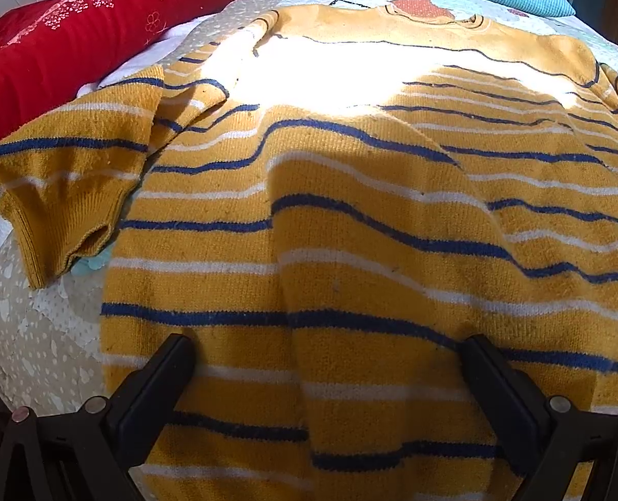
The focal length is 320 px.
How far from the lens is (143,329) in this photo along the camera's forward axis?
108 millimetres

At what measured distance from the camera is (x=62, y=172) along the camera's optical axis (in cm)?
12.3

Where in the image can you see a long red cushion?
(49, 45)

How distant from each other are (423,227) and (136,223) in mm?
127

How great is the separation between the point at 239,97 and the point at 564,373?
0.750 feet

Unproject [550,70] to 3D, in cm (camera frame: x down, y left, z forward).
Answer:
(-18.8, -24.9, 21.5)

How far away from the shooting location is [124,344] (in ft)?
0.348

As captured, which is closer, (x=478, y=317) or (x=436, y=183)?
(x=478, y=317)

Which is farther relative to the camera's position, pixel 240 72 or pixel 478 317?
pixel 240 72

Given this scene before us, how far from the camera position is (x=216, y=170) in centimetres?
15.2

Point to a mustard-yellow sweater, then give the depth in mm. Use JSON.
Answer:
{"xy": [357, 219], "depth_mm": 105}

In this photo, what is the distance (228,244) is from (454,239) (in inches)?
3.45

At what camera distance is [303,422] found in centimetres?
8.9

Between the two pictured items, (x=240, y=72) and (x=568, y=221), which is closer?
(x=568, y=221)

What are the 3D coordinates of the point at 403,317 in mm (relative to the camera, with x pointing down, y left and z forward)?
(21, -29, 92)

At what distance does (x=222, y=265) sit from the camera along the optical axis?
0.120m

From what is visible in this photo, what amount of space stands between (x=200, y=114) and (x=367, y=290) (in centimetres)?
16.7

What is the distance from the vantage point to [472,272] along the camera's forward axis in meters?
0.099

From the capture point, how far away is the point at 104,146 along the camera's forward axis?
5.26 inches
